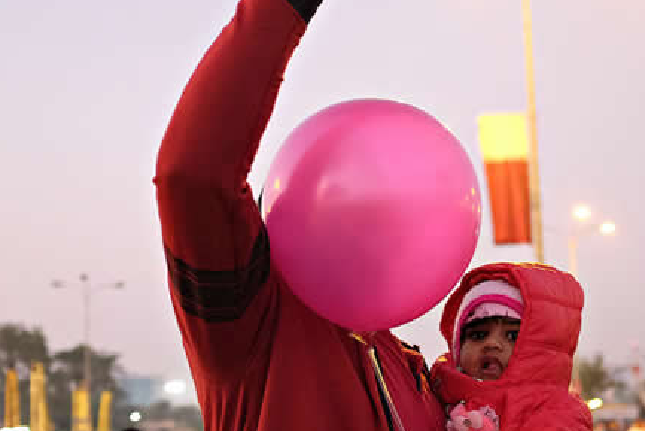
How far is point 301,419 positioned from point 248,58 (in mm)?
605

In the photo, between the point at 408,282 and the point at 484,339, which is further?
the point at 484,339

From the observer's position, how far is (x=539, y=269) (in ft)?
7.94

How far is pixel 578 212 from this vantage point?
38.5m

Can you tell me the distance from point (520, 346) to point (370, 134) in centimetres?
63

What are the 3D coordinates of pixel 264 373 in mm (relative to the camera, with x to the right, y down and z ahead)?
(-101, 274, 1921)

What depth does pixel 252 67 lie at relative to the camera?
1.75m

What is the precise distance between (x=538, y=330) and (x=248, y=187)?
0.82 metres

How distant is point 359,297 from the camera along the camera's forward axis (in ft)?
6.27

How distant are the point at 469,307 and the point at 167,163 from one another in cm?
98

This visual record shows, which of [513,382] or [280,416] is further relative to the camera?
[513,382]

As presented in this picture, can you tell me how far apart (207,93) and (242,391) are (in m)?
0.53

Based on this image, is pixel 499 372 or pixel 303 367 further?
pixel 499 372

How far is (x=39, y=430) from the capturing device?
7336 cm

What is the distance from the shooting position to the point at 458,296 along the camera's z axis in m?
2.54

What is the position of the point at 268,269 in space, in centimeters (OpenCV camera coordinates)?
(-9, 9, 191)

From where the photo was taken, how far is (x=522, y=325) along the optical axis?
92.3 inches

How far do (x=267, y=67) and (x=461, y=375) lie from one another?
88 centimetres

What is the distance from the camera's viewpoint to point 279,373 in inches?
74.8

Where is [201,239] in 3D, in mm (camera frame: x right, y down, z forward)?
(-186, 37, 1727)

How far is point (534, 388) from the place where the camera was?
226 centimetres
